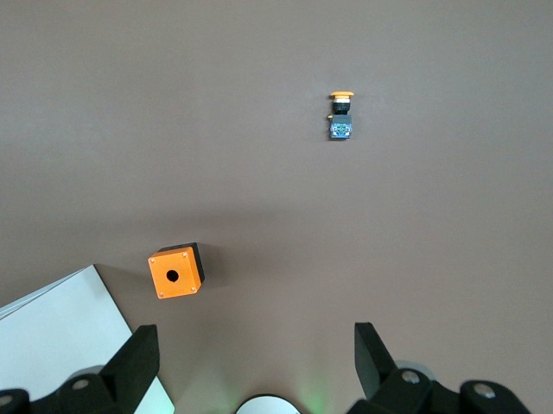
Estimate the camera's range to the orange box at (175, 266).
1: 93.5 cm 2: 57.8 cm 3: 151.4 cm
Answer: 2
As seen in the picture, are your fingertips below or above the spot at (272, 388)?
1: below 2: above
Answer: 2
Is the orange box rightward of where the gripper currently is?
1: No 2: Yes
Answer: 1
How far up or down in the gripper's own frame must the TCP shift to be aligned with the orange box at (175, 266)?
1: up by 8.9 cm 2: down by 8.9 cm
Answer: 2
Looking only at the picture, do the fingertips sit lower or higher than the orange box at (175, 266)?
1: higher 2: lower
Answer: 2
